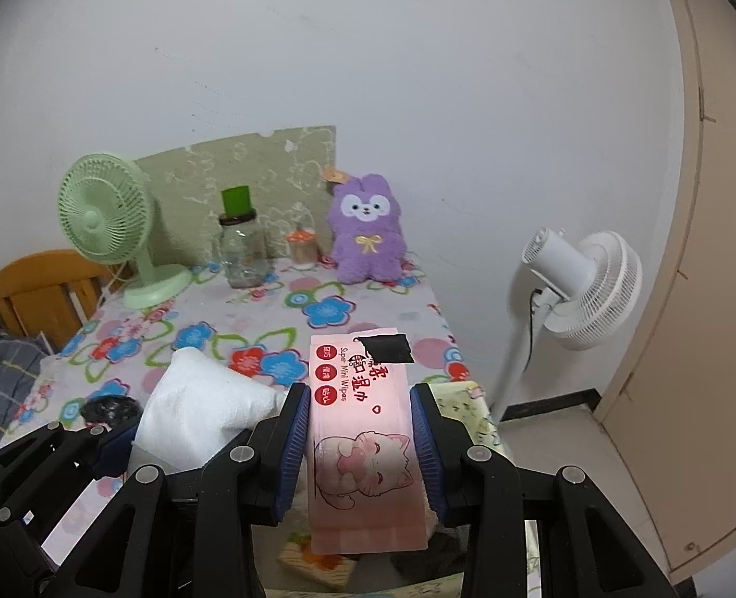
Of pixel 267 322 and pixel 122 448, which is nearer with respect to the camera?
pixel 122 448

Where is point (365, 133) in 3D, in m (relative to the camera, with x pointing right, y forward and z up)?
(-0.003, 0.584, 0.331)

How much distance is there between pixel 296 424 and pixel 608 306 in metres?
0.614

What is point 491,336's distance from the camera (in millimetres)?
866

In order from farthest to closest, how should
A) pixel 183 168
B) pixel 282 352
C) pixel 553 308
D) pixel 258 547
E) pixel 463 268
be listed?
pixel 463 268 > pixel 553 308 > pixel 183 168 > pixel 282 352 > pixel 258 547

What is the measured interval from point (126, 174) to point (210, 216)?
0.258 metres

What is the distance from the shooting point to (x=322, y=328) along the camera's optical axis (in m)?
0.463

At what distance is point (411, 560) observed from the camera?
0.539ft

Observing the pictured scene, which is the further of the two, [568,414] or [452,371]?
[568,414]

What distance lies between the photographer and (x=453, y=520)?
64 mm

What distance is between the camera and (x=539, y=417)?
3.676 feet

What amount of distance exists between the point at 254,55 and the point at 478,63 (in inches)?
17.87

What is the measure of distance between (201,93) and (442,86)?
49.2 cm

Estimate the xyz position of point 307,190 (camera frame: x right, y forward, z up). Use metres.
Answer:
(-0.125, 0.634, 0.226)

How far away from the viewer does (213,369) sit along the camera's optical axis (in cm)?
12.6

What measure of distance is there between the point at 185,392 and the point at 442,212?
65.5 centimetres

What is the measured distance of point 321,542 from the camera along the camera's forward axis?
86 millimetres

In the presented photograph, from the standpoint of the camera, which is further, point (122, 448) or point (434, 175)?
point (434, 175)

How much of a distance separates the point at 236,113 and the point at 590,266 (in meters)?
0.793

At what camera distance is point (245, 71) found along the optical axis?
48.8 centimetres

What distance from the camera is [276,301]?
1.748 ft

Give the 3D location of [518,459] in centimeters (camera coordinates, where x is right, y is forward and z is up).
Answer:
(55.2, 97.2, -57.4)

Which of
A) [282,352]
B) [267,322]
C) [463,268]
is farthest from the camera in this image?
[463,268]
